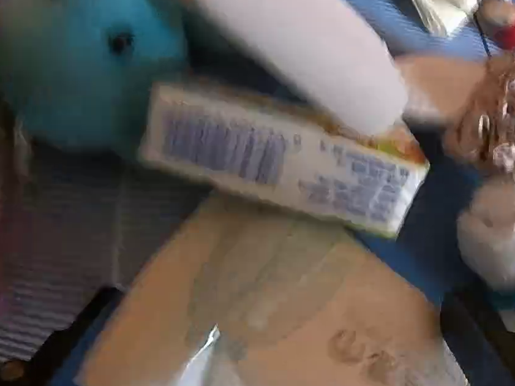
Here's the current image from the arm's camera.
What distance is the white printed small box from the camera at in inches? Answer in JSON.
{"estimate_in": 3.7}
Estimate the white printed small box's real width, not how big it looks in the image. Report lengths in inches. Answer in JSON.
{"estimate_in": 1.0}
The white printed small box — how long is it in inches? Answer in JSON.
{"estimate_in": 2.8}
